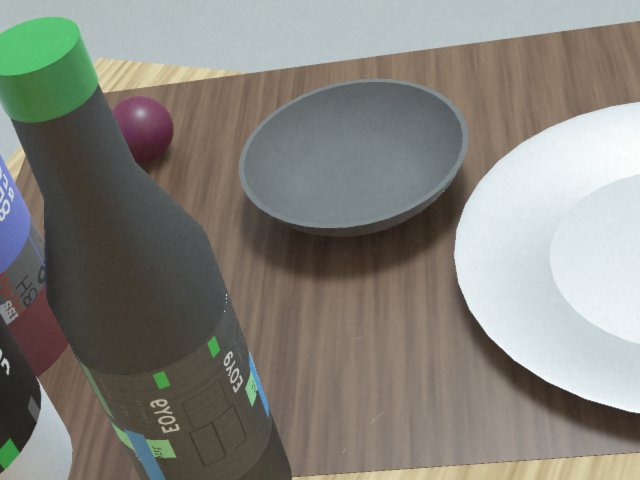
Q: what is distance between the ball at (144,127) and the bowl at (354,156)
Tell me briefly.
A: About 12.4 cm.
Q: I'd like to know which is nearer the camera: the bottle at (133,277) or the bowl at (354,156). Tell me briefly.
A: The bottle, it seems.
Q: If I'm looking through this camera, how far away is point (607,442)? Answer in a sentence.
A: It's 45.4 cm away.
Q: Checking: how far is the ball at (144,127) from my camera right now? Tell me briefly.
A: About 63.0 cm from the camera.
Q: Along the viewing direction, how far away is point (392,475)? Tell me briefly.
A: Roughly 46.3 cm from the viewpoint.
